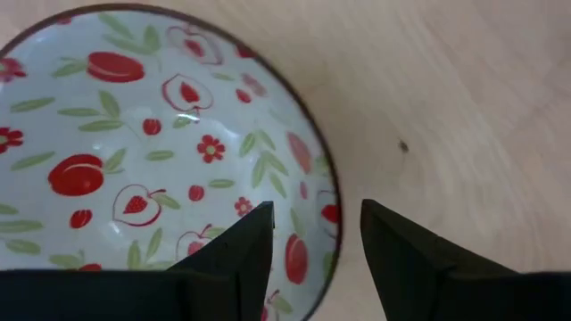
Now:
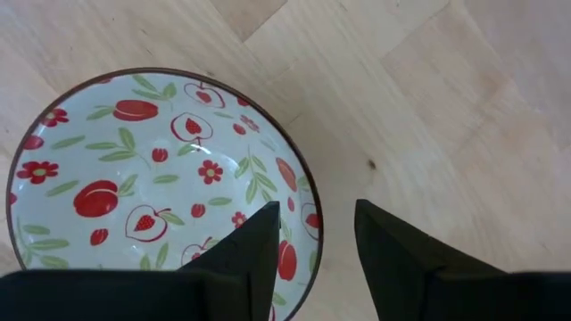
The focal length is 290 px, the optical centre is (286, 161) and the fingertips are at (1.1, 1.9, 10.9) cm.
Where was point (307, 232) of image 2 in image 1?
[323, 227]
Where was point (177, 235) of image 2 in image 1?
[173, 221]
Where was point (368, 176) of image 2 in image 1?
[399, 160]
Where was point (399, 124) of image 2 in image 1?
[441, 97]
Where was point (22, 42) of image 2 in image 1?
out of view
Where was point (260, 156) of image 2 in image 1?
[269, 130]
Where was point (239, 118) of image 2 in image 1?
[241, 78]
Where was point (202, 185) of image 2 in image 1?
[201, 163]
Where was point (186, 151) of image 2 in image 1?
[182, 123]
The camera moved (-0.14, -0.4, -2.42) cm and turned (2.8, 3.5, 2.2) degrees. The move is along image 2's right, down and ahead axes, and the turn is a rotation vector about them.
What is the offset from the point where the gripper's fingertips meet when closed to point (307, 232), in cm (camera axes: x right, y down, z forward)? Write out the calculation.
In image 1: (323, 227)
Lens distortion: small
Corrected for the turn = (323, 227) rotated by (-2.8, -3.5, -2.2) degrees = (308, 240)
Parallax in y = 240 − 232 = 8 px, too small to triangulate
Depth ≈ 11.8 cm
Right of the camera = (x − centre x) × depth / focal length = (307 − 286) × 11.8 / 290 = 0.9 cm
Down from the camera = (y − centre y) × depth / focal length = (232 − 161) × 11.8 / 290 = 2.9 cm
Offset = (right, down, depth) − fingertips = (0.9, 2.9, 11.8) − (1.1, 1.9, 10.9) = (-0.2, 1.0, 0.9) cm
Between the fingers? maybe
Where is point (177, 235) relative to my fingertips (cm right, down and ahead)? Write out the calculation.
In image 1: (173, 221)
Lens distortion: small
Corrected for the turn = (173, 221) rotated by (-2.8, -3.5, -2.2) degrees = (153, 243)
Parallax in x = 153 − 177 = -24 px
Pixels from centre = 153 − 286 = -133 px
Depth = (focal length × move right − pixels from centre × move ahead) / parallax = (290 × (-0.14) − (-133) × (-2.42)) / (-24) = (-40.6 − 321.86) / (-24) = -362.46 / (-24) = 15.1 cm
Right of the camera = (x − centre x) × depth / focal length = (177 − 286) × 15.1 / 290 = -5.7 cm
Down from the camera = (y − centre y) × depth / focal length = (235 − 161) × 15.1 / 290 = 3.9 cm
Offset = (right, down, depth) − fingertips = (-5.7, 3.9, 15.1) − (1.1, 1.9, 10.9) = (-6.8, 2.0, 4.2) cm
Between the fingers? no
